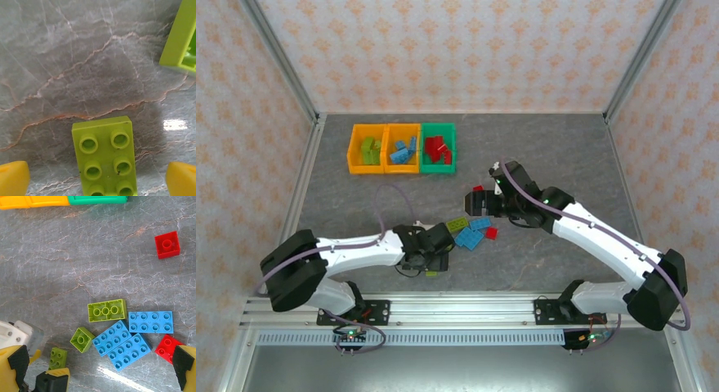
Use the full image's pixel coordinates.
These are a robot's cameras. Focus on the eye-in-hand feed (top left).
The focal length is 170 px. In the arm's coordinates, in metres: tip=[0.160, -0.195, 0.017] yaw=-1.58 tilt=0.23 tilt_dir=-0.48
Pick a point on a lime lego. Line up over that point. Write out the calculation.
Lime lego: pixel (106, 162)
Going straight down, the gripper lands at: (97, 170)
Error right in the image ~ 0.005 m
Error up in the image ~ 0.004 m
Image right, in the arm's axes = (cos(yaw), sin(yaw)) = (cos(-1.58), sin(-1.58)) = (-0.009, -1.000)
Image up, in the arm's axes = (-sin(yaw), cos(yaw)) = (1.000, -0.009)
Move = error right * image right + error up * image up = 0.005 * (-0.009, -1.000) + 0.004 * (1.000, -0.009) = (0.004, -0.005) m
Target = tip + move = (0.160, -0.195) + (0.004, -0.005) = (0.164, -0.200) m
Length of the move = sqrt(0.004**2 + (-0.005)**2) = 0.006 m
Lined up before moving (within 0.02 m)? 0.006 < 0.02, so yes
